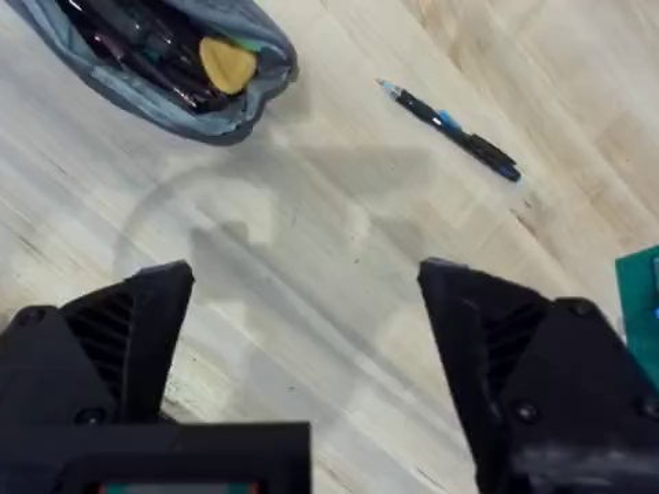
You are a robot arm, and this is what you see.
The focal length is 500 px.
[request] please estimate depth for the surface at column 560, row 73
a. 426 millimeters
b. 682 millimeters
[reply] a
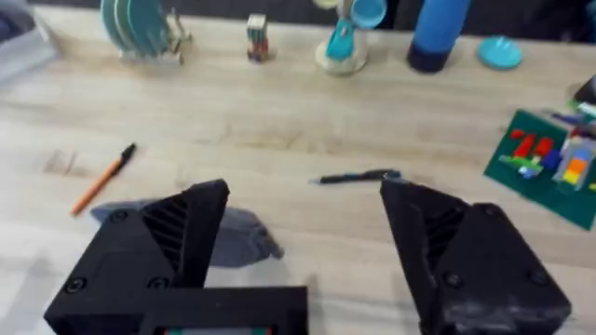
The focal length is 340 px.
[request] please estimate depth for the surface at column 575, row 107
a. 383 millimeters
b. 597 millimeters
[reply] b
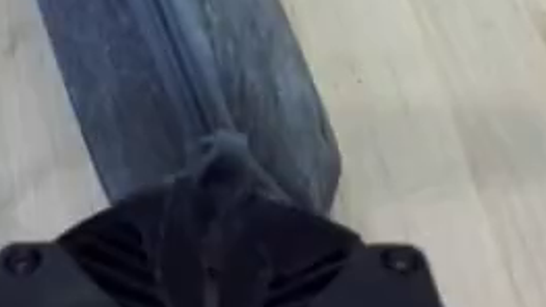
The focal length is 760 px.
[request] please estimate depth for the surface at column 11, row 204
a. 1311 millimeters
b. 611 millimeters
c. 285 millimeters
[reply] c
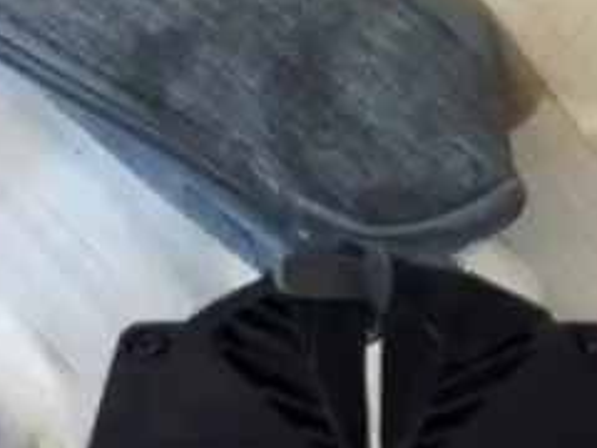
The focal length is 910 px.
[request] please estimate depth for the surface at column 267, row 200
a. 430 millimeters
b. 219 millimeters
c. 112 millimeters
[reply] b
